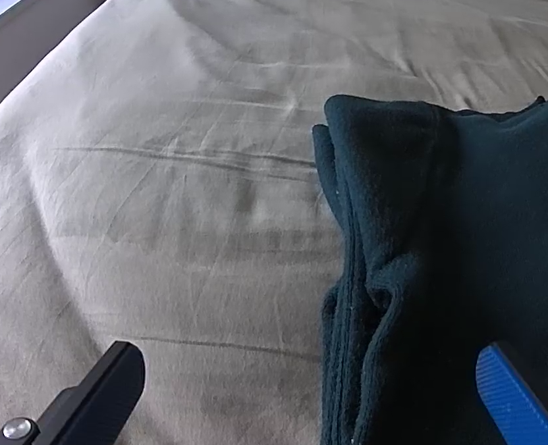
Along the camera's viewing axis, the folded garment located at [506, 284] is 0.174 metres out.
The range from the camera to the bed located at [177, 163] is 0.282 metres.
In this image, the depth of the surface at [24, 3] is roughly 1.157 metres.
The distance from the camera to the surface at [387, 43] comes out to 0.397 metres.
